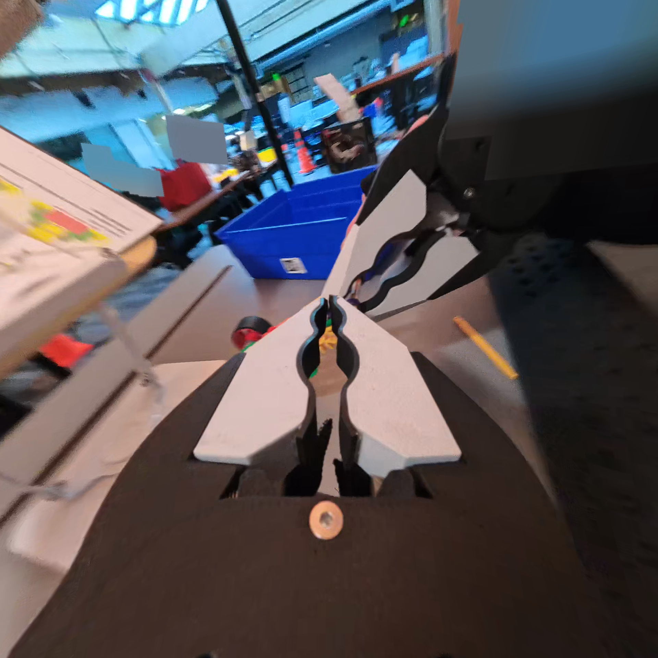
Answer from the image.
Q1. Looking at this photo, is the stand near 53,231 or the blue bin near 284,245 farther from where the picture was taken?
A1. The farther one is the blue bin.

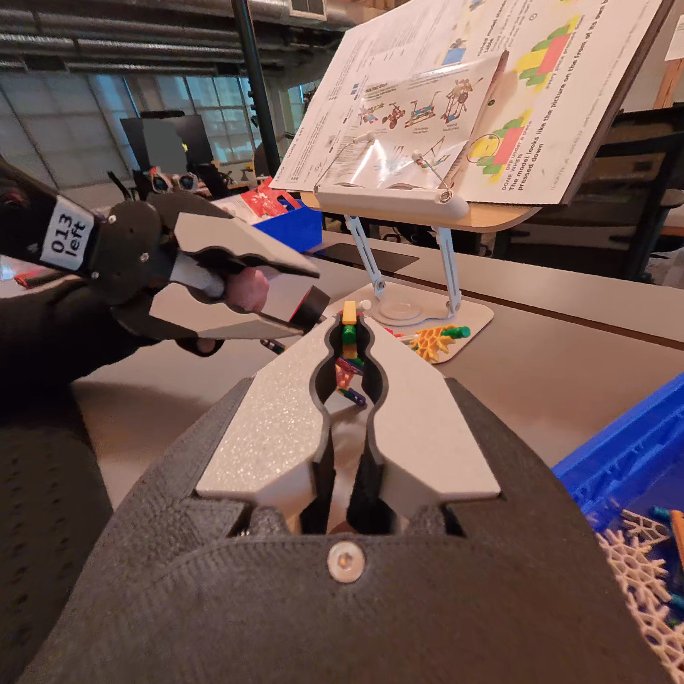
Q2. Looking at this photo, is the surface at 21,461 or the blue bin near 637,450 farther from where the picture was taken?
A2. The farther one is the surface at 21,461.

